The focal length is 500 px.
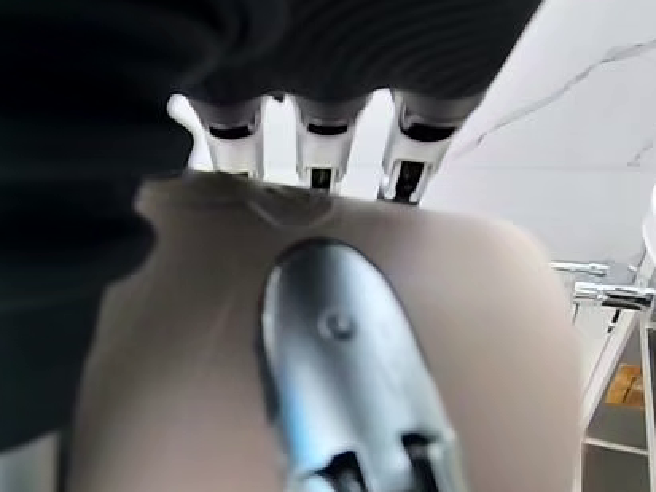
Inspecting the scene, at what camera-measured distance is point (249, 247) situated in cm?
8.6

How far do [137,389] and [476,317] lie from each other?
60mm

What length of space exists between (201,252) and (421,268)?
40mm

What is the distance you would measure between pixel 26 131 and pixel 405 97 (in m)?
0.066

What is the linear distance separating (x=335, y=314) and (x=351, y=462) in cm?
2.0

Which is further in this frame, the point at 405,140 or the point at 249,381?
the point at 405,140

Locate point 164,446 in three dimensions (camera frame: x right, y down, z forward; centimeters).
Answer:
(-2.4, 3.0, 7.0)

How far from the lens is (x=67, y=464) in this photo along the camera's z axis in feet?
0.219

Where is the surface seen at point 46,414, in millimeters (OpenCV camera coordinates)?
(-34, 20, 55)

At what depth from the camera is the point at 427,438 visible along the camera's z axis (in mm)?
63

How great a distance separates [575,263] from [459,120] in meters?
0.685

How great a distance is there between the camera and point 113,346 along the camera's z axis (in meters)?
0.074

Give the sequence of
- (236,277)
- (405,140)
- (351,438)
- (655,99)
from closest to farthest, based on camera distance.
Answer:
1. (351,438)
2. (236,277)
3. (405,140)
4. (655,99)

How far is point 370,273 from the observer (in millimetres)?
75

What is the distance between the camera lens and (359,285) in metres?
0.073

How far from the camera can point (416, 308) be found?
0.299 feet

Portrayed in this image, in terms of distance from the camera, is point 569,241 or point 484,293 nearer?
point 484,293

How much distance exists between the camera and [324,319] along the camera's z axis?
0.230 ft

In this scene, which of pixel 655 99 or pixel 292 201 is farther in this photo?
pixel 655 99

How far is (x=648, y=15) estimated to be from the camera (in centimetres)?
56.7

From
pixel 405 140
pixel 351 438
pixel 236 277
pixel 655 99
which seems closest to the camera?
pixel 351 438

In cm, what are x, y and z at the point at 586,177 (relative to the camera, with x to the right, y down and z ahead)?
(30.1, -7.5, 66.3)

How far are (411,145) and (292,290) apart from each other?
2.30 inches
